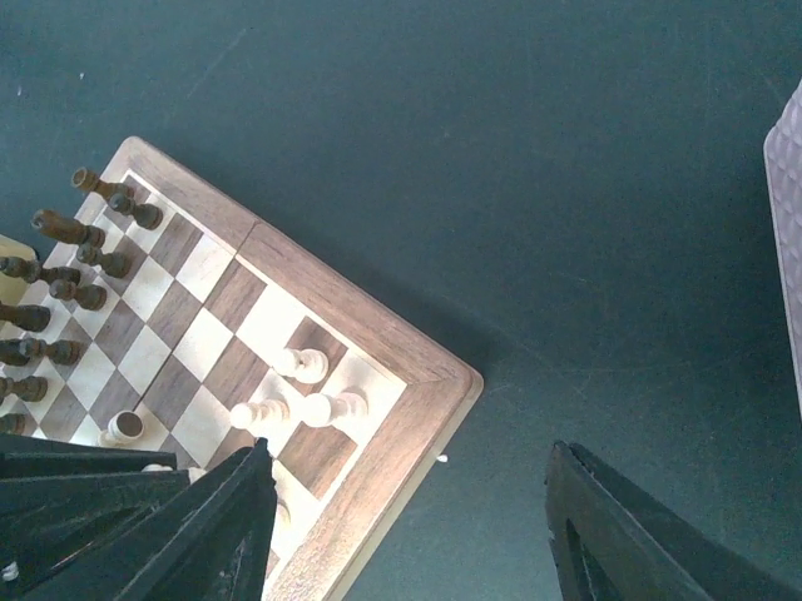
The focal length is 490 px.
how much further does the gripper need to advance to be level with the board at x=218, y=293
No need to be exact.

6 in or so.

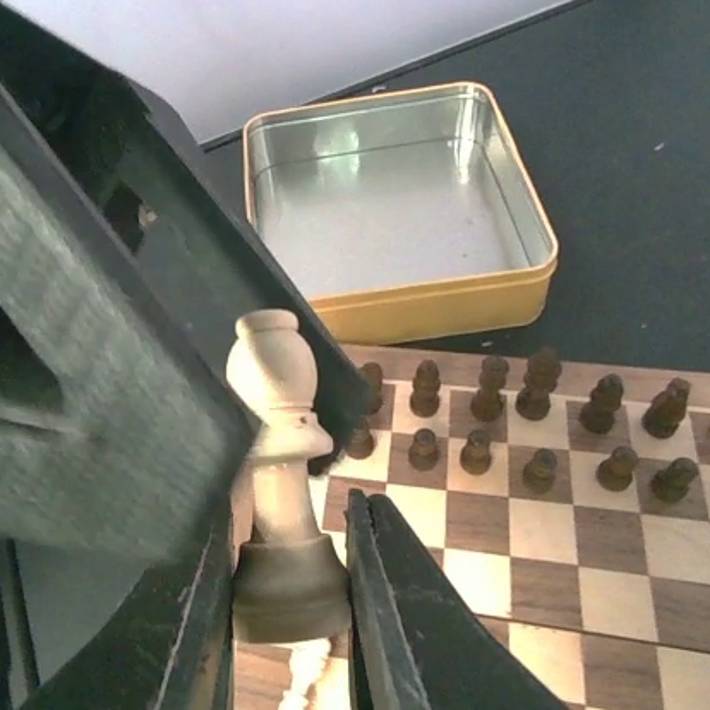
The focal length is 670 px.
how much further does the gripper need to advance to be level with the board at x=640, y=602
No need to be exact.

6 in or so.

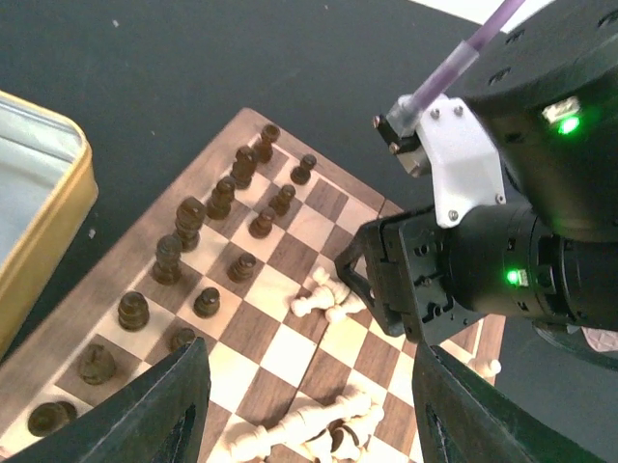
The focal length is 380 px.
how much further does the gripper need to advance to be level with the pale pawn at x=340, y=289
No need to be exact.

6 in or so.

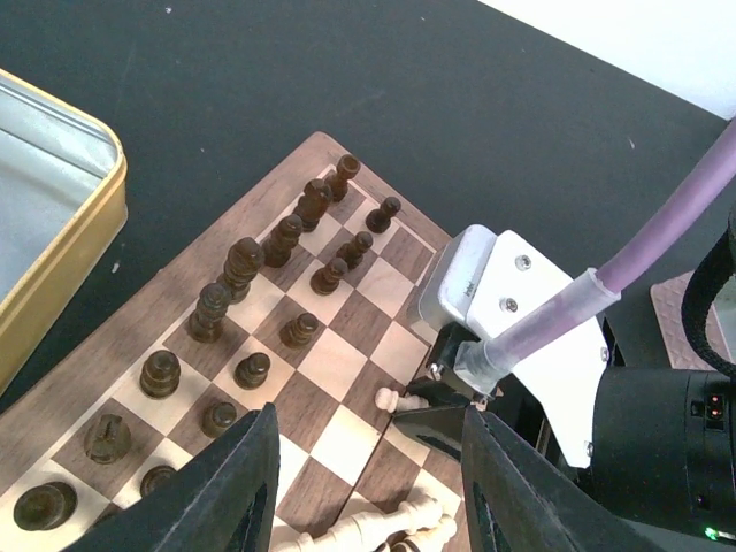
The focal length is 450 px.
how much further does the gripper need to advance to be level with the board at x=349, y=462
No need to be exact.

4 in or so.

